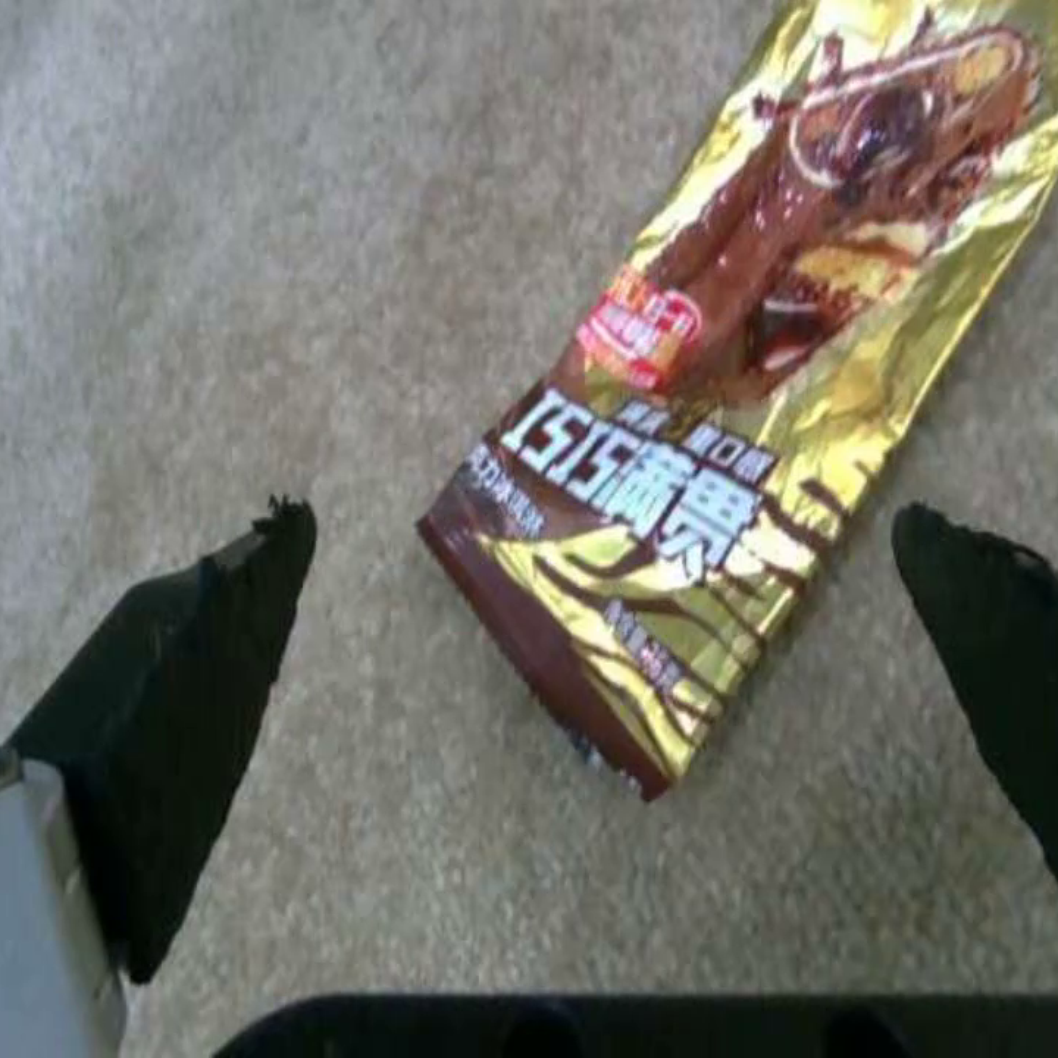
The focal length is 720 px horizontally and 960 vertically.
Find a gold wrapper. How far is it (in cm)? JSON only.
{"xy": [770, 382], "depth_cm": 15.2}
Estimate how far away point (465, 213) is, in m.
0.20
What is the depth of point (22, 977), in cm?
5.9
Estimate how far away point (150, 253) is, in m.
0.25
